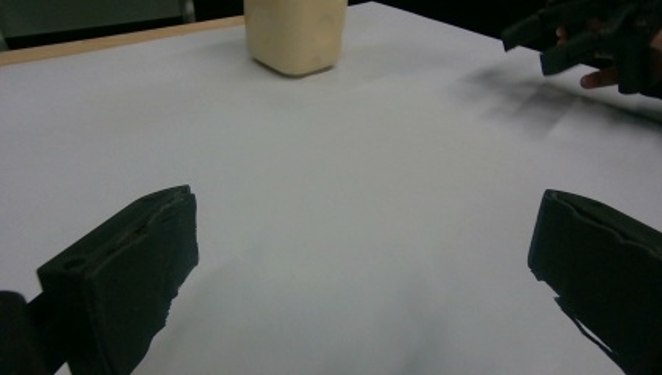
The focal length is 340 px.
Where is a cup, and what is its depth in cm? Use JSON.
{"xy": [294, 32], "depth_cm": 31.5}
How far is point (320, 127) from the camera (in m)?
0.283
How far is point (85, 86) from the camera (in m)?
0.293
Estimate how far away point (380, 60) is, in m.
0.417
